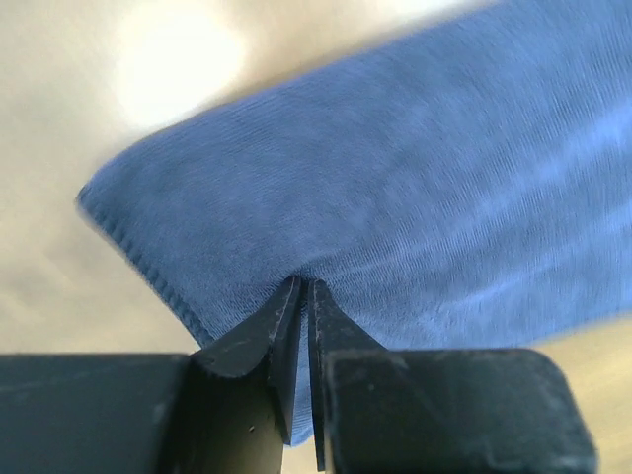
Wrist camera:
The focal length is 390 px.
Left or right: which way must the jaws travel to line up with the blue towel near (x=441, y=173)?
Should be right.
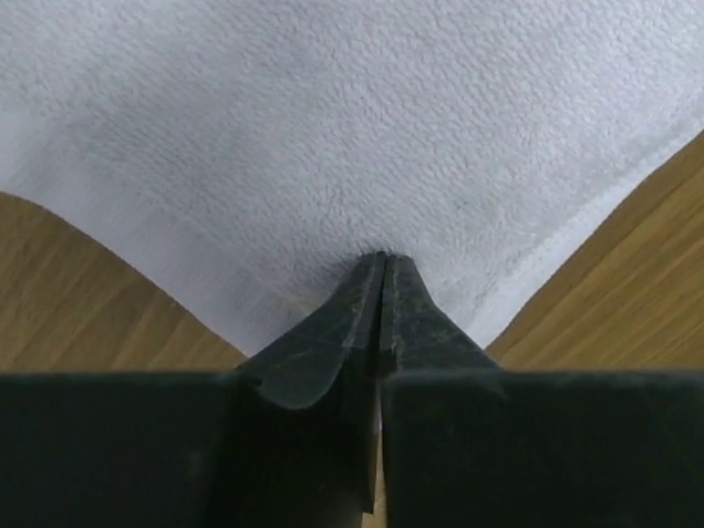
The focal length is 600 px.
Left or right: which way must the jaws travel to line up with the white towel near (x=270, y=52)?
Should be left.
